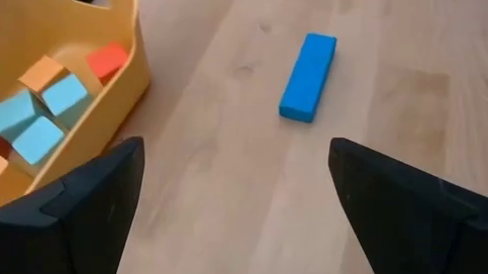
Left or right: which lateral move takes the gripper toward the blue brick at column 301, row 96? right
The spot occupied by the blue brick at column 301, row 96 is where the yellow tray at column 25, row 22 needs to end up; what move in the camera's left/right, up/down and forward/back directions gets it there? Report lengths in m. 0.230 right; 0.067 down; 0.057 back
